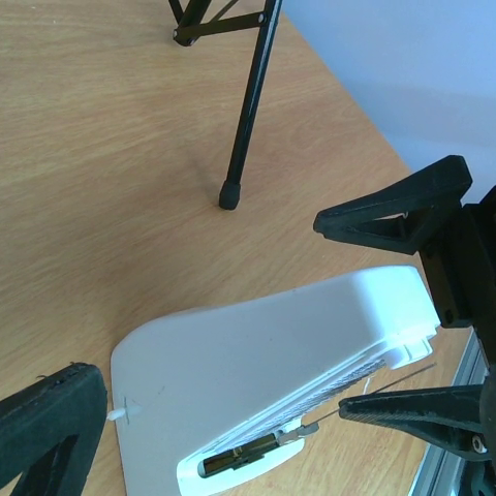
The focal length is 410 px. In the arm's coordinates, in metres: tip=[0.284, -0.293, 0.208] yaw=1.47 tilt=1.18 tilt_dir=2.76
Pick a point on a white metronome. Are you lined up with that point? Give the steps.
White metronome: pixel (216, 384)
Where the gripper would land, going straight down: (95, 475)
Gap right in the image ≈ 0.017 m
Gap up in the image ≈ 0.026 m
Image right, in the arm's axes = (cos(yaw), sin(yaw)) = (cos(1.47), sin(1.47)) = (0.101, 0.995)
Image up, in the arm's axes = (-sin(yaw), cos(yaw)) = (-0.995, 0.101)
Move = gap right * image right + gap up * image up = 0.017 * (0.101, 0.995) + 0.026 * (-0.995, 0.101) = (-0.024, 0.020) m
New position = tip + move = (0.284, -0.293) + (-0.024, 0.020) = (0.260, -0.273) m
Distance to move = sqrt((-0.024)^2 + 0.020^2) = 0.031 m
Lined up (within 0.02 m)? 0.031 >= 0.02, so no
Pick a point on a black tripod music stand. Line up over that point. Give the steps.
Black tripod music stand: pixel (191, 28)
Where the gripper would land, going straight down: (95, 475)
Gap right in the image ≈ -0.036 m (measured parallel to the ground, though from here the point appears right of the landing spot)
Gap up in the image ≈ 0.386 m
Image right, in the arm's axes = (cos(yaw), sin(yaw)) = (cos(1.47), sin(1.47)) = (0.101, 0.995)
Image up, in the arm's axes = (-sin(yaw), cos(yaw)) = (-0.995, 0.101)
Move = gap right * image right + gap up * image up = -0.036 * (0.101, 0.995) + 0.386 * (-0.995, 0.101) = (-0.388, 0.003) m
New position = tip + move = (0.284, -0.293) + (-0.388, 0.003) = (-0.104, -0.290) m
Distance to move = sqrt((-0.388)^2 + 0.003^2) = 0.388 m
Lined up before the move (within 0.02 m)? 0.388 >= 0.02, so no
